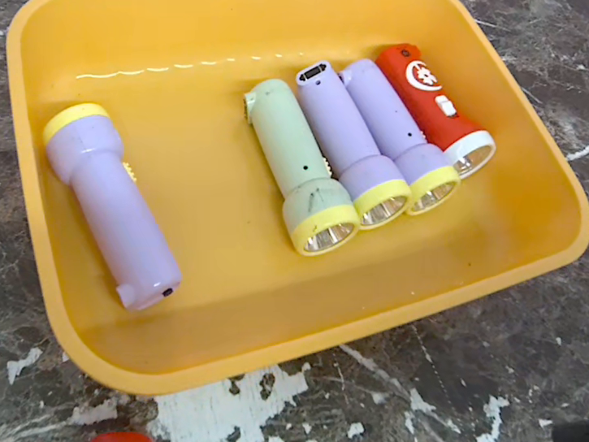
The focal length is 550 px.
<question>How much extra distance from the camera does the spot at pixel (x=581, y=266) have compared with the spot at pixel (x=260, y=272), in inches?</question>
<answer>about 3.8 inches</answer>
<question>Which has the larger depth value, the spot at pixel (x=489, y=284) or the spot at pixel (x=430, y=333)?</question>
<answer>the spot at pixel (x=430, y=333)</answer>
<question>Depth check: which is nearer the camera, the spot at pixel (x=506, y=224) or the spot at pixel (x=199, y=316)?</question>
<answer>the spot at pixel (x=199, y=316)</answer>
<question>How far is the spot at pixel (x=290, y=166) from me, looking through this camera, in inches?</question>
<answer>about 14.3 inches</answer>
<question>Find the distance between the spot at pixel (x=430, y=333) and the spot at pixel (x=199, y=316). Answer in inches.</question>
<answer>about 6.3 inches</answer>
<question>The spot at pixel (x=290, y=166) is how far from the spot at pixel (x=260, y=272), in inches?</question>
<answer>about 2.7 inches</answer>
